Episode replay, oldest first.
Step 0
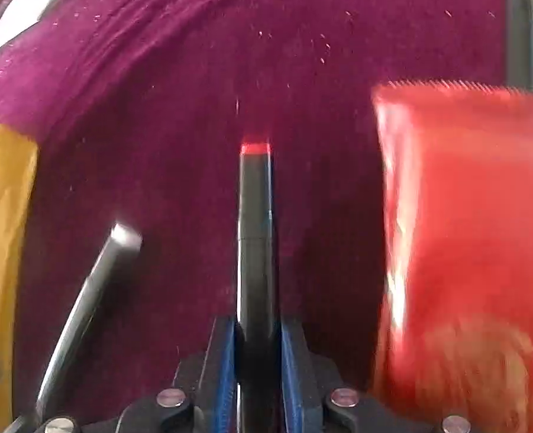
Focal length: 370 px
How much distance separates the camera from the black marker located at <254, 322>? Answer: 10.3 cm
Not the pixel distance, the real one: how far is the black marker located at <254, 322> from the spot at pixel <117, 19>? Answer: 25.4 cm
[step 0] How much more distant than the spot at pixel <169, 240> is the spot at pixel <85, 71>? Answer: 7.2 cm
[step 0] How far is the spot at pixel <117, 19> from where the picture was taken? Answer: 23.7 cm
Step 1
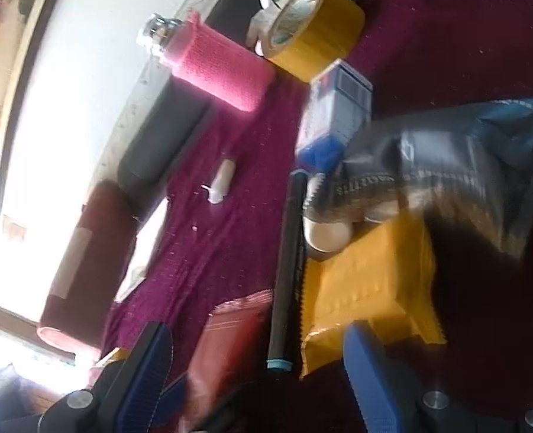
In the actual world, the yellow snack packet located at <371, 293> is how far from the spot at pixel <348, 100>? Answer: 14.2 cm
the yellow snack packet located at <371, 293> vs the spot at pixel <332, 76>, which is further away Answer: The spot at pixel <332, 76>
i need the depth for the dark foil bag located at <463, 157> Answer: 11.9 cm
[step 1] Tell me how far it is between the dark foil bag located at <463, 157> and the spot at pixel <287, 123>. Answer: 25.4 cm
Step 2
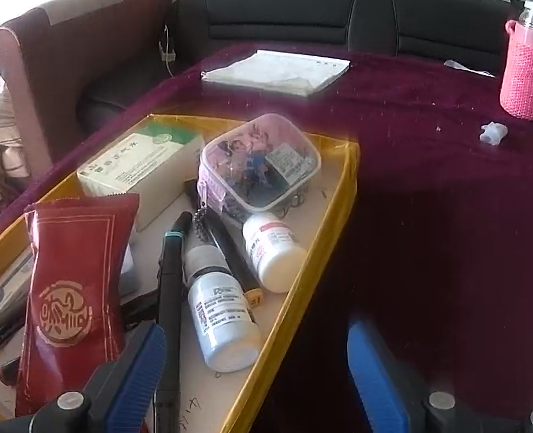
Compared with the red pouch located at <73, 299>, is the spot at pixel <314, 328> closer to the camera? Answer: No
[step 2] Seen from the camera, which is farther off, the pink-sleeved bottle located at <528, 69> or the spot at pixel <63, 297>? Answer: The pink-sleeved bottle located at <528, 69>
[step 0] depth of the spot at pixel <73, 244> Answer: 19.1 cm
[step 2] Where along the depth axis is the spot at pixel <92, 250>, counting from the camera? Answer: 20.4 cm
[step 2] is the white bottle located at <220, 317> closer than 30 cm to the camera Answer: Yes
